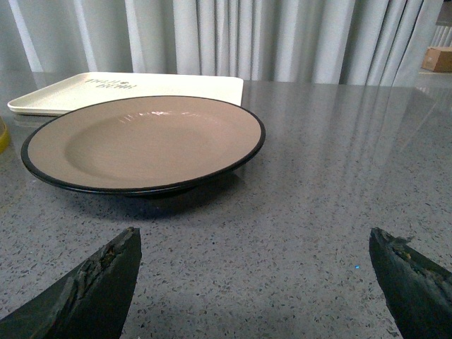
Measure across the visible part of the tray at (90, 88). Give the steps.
Physical size ≈ 41.5 cm
Edges: (20, 97), (242, 84)
Size in the image = sqrt((242 - 20)^2 + (97 - 84)^2) = 222 px
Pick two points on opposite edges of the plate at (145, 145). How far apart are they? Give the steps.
Physical size ≈ 20.5 cm
Edges: (23, 145), (262, 145)
Size in the image = 262 - 23 = 239 px
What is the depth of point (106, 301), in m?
0.078
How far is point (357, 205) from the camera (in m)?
0.258
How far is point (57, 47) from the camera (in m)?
0.721
